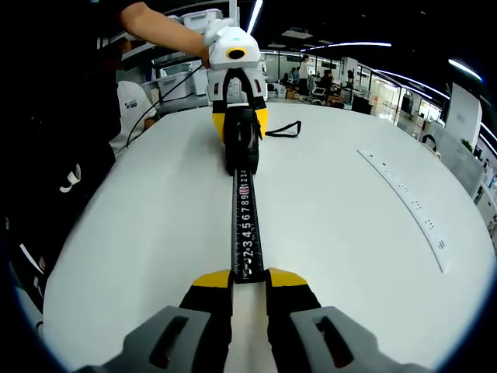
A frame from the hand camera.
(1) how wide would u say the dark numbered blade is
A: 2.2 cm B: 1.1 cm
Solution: A
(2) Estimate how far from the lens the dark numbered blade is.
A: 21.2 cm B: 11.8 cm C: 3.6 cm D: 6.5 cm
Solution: B
